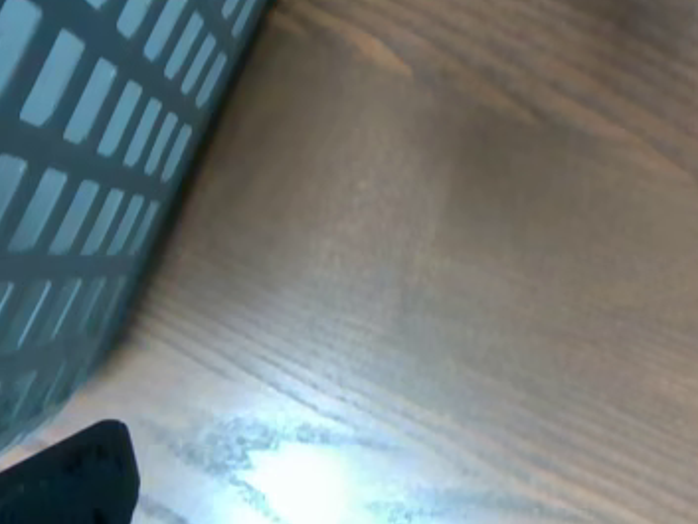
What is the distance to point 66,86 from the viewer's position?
18.8cm

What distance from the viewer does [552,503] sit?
31.8 cm

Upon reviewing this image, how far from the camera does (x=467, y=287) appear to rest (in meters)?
0.328

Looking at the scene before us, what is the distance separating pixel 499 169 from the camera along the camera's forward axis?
0.329m

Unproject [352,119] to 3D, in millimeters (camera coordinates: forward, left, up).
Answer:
(339, -3, 75)

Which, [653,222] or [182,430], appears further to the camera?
[182,430]

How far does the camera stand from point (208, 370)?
0.342 m

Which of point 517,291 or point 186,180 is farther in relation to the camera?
point 186,180

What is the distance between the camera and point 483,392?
325 millimetres

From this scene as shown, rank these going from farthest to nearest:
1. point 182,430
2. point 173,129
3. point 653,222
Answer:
point 182,430 → point 653,222 → point 173,129

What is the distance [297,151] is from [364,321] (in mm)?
95

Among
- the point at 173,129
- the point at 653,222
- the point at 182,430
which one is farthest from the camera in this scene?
the point at 182,430

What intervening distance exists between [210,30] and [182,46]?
0.023m

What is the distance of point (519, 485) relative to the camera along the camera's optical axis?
1.052 ft

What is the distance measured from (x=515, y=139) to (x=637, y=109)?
0.224ft

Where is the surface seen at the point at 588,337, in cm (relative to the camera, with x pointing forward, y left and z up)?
(32.0, -12.3, -3.9)

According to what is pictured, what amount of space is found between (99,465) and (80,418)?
27.7 cm

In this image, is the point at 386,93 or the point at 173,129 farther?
the point at 386,93

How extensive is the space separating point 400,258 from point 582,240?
3.75 inches

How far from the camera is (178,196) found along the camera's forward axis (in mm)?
347

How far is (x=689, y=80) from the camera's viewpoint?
318mm

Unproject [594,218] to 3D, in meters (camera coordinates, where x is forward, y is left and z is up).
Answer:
(0.322, -0.128, 0.023)

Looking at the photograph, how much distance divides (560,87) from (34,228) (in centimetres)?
25.2
